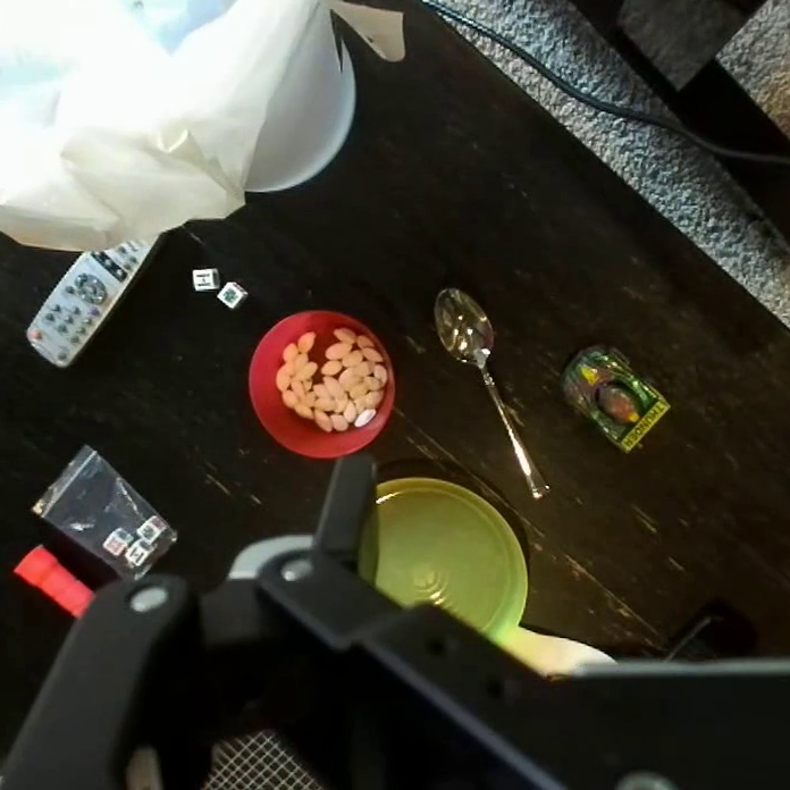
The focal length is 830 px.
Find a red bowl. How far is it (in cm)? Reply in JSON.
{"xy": [292, 430], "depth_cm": 72.2}
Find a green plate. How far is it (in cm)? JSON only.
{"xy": [438, 538], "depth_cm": 73.2}
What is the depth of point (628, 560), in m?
0.722
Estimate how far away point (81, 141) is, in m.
0.371
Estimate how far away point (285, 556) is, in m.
0.117
